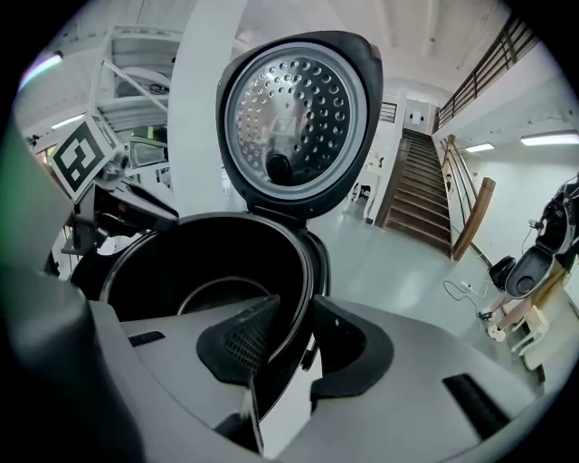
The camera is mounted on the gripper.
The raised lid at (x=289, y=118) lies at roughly 15 centimeters from the camera.
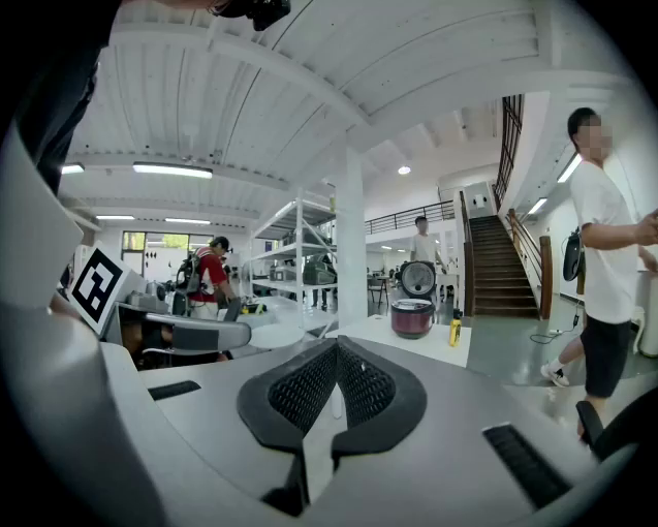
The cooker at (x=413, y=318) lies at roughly 74 centimeters from the camera.
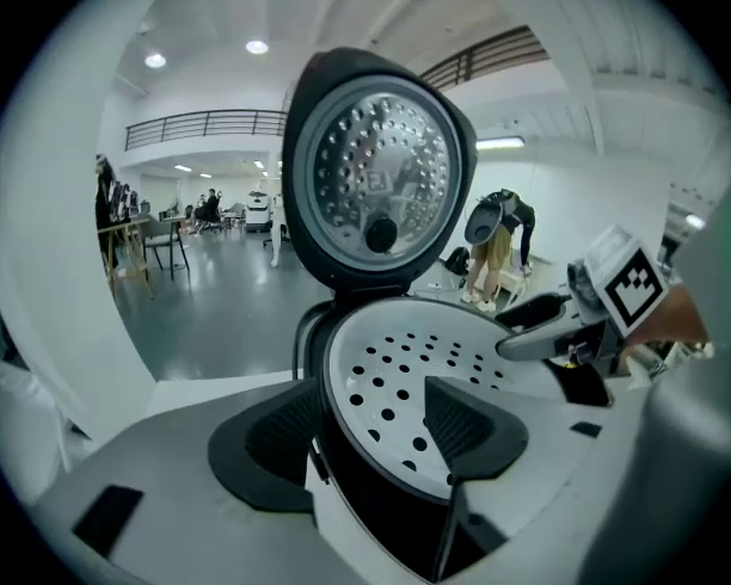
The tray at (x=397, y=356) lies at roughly 15 centimeters from the camera.
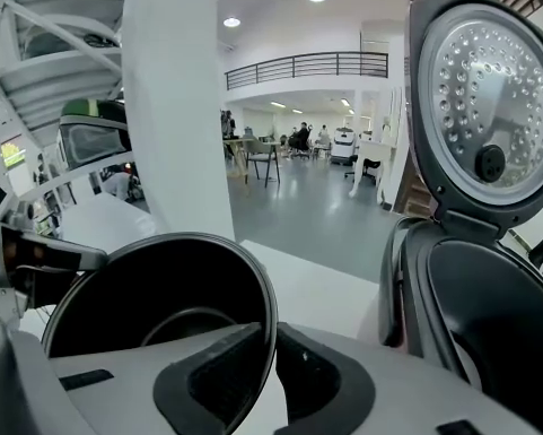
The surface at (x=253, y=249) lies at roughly 42 centimeters from the camera.
